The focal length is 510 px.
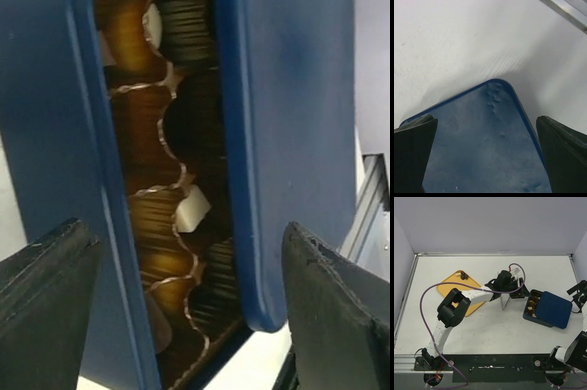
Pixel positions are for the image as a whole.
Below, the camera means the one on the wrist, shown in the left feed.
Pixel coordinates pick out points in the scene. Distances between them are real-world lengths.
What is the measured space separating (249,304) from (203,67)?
0.113m

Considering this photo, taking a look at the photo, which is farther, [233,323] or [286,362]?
[286,362]

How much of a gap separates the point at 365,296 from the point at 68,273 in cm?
6.7

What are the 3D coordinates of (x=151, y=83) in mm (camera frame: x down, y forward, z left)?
(-44, 200, 17)

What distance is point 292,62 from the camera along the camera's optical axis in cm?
24.6

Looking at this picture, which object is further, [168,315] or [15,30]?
[168,315]

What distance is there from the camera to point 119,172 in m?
0.173

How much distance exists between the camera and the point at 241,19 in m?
0.200

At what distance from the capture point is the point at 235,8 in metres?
0.198

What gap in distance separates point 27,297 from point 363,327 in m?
0.059

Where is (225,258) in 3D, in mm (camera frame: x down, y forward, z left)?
(32, 260, -16)

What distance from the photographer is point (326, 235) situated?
0.306m

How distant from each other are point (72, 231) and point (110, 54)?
100 mm

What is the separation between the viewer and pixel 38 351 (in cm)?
10.1

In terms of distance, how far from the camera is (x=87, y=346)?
209 mm

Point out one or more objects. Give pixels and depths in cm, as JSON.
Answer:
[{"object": "blue lid", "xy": [286, 95], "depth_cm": 24.2}, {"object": "pleated liners", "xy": [147, 118], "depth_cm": 20.9}]

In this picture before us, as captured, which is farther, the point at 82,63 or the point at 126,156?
the point at 126,156

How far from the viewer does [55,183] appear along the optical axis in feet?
0.614
